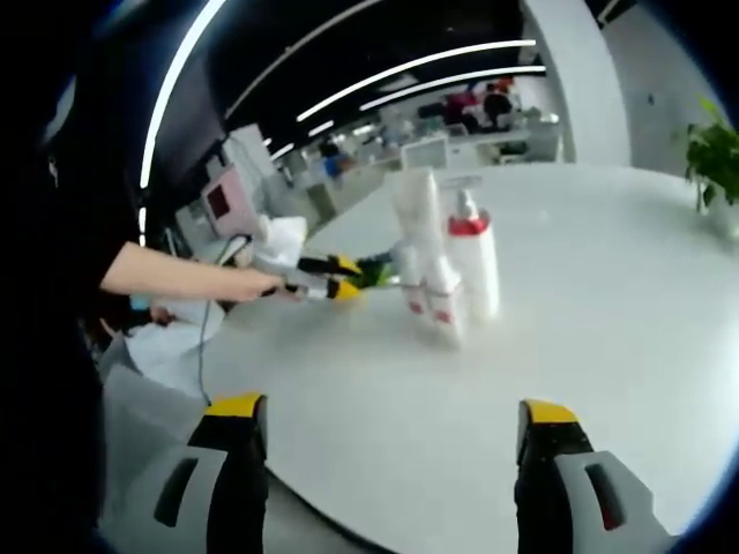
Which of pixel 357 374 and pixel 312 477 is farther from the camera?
pixel 357 374

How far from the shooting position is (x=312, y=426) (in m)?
0.235

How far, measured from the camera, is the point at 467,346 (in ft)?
0.847

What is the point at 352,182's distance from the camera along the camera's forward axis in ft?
8.897

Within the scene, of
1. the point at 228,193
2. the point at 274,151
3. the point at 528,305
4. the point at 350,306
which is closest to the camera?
the point at 528,305

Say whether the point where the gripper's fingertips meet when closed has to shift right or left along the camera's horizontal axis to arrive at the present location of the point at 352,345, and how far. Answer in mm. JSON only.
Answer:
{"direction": "left", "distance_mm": 54}

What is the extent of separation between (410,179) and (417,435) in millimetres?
240

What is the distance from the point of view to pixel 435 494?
0.143 metres

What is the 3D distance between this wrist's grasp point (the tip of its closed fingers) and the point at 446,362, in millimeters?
138

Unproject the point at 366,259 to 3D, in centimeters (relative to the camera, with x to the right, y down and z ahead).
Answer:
(-3.8, -6.3, 52.0)

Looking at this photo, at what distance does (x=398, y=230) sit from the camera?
601 millimetres

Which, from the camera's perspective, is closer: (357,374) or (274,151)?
(357,374)

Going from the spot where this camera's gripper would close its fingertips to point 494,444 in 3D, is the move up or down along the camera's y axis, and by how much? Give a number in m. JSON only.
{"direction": "down", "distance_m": 0.077}

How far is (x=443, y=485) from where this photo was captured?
0.485ft

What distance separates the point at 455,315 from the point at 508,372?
8.1 centimetres

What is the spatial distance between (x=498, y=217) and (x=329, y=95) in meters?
5.111

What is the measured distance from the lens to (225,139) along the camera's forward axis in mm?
458

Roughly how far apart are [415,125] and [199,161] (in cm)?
459.2

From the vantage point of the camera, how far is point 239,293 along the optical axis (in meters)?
0.320

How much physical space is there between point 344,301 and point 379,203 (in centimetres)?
59.3

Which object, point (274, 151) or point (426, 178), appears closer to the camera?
point (426, 178)

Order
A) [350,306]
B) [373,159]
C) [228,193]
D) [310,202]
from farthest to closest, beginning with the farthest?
[310,202] > [373,159] > [228,193] > [350,306]

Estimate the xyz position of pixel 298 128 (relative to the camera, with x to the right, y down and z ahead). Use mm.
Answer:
(-1833, -3417, 4181)

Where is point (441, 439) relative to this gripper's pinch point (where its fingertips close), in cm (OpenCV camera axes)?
(3.9, 7.8, 5.7)

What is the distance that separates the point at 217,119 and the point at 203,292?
504mm

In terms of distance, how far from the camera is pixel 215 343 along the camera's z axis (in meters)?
0.472

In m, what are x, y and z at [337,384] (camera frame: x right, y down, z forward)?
(-0.056, 0.116, 0.276)
